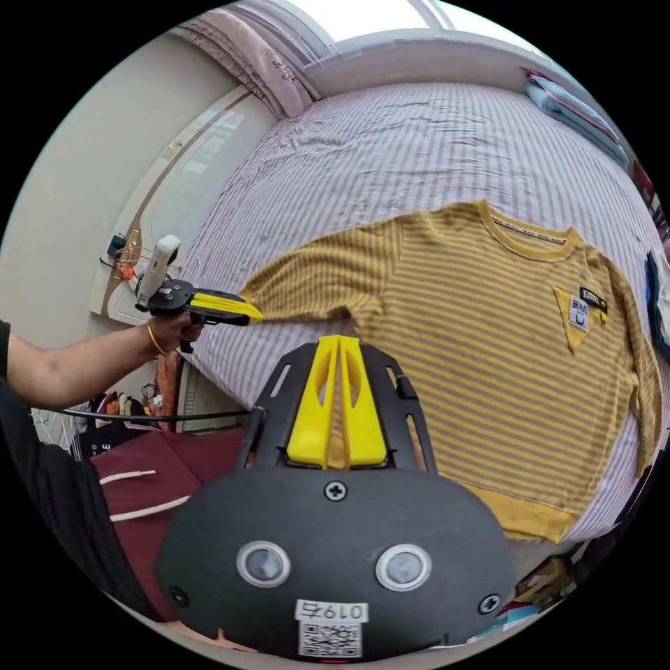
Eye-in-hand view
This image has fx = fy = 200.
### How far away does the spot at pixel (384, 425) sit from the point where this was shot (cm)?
7.0 cm

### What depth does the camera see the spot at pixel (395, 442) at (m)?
0.064 m

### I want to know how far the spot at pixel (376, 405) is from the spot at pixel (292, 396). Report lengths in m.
0.036 m

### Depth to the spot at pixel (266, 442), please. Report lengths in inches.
2.5 in

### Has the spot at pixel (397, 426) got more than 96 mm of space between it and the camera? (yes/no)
No

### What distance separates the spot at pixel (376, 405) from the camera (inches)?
3.1 in

